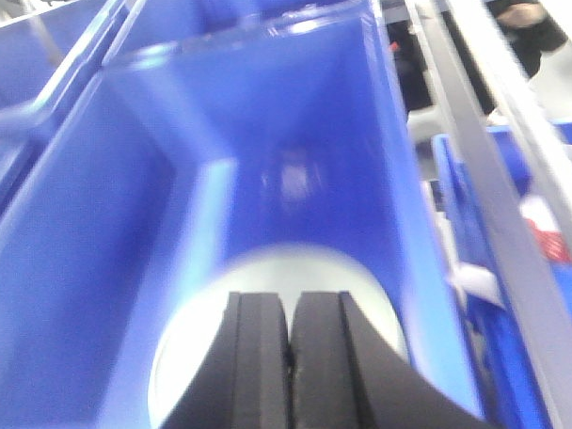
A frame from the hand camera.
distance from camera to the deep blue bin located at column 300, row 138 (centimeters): 65.3
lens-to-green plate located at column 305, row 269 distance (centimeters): 47.2
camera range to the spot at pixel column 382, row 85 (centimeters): 42.6
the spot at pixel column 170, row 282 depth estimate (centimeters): 55.3
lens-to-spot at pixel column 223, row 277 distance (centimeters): 48.2
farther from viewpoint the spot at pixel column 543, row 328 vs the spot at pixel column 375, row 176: spot at pixel column 375, row 176
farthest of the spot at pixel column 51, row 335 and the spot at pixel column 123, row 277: spot at pixel column 123, row 277
